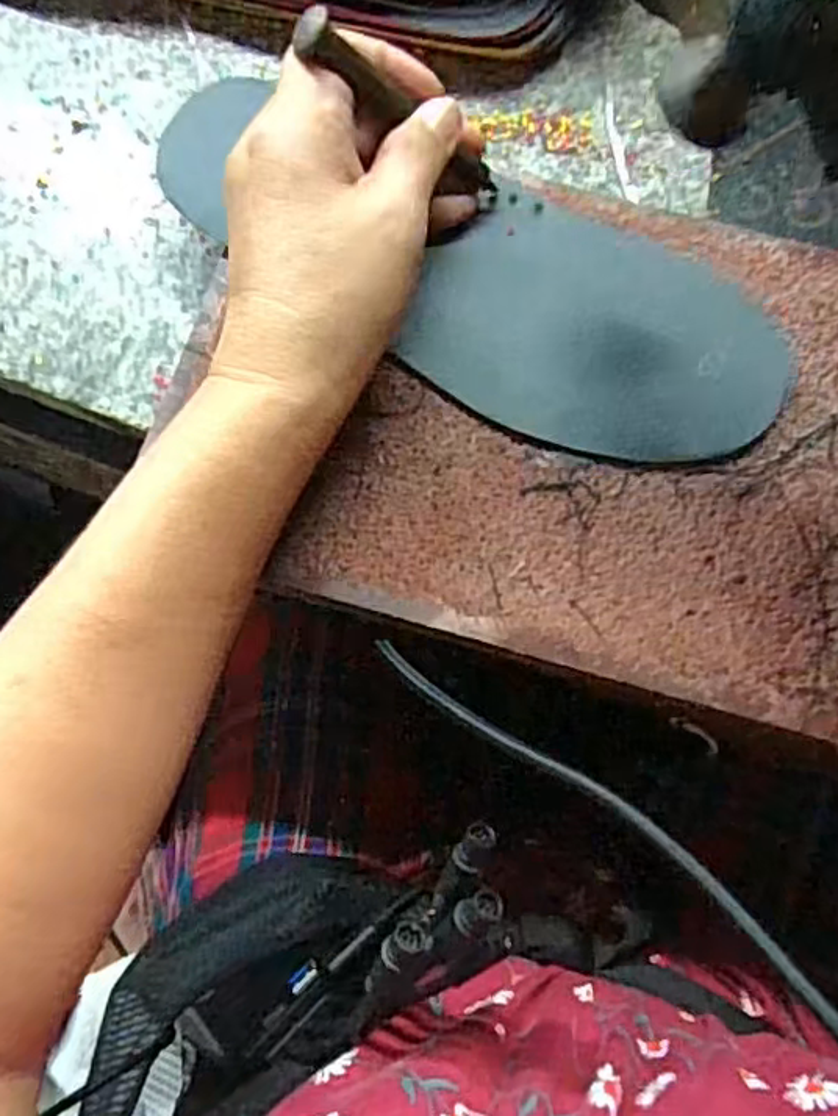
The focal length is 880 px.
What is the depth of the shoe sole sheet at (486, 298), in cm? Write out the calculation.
Edges: (157, 150), (782, 410)
True size ~ 24.8 cm
Size in the image = sqrt((782 - 157)**2 + (410 - 150)**2) = 677 px
Depth = focal length * true size / size in the image = 880 * 24.8 / 677 = 32.2 cm
